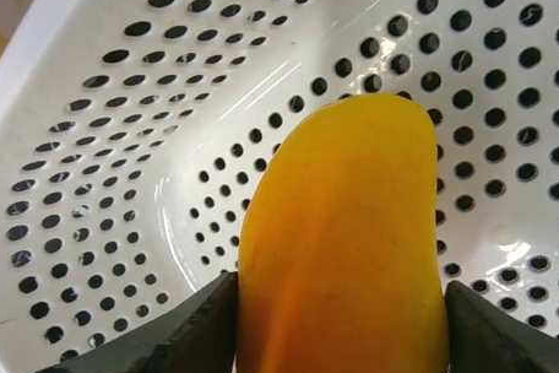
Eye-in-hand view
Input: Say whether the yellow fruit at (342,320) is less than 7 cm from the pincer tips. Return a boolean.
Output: True
